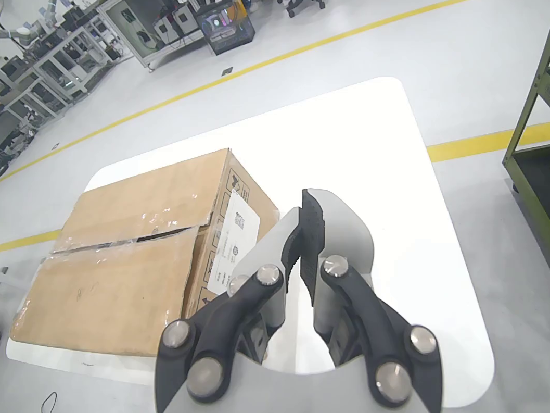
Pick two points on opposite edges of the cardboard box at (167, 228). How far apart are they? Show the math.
Actual size: about 32.1 cm
Endpoints: (41, 344), (239, 164)
Apparent size = sqrt((239 - 41)^2 + (344 - 164)^2) = 268 px
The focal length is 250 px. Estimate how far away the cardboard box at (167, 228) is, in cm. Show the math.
Distance = focal length * actual size / apparent size = 250 * 32.1 / 268 = 29.9 cm
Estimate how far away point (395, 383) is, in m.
0.06
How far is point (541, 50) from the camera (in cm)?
123.5
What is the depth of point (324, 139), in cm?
51.1
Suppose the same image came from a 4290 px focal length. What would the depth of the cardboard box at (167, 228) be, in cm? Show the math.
Distance = focal length * actual size / apparent size = 4290 * 32.1 / 268 = 513.8 cm
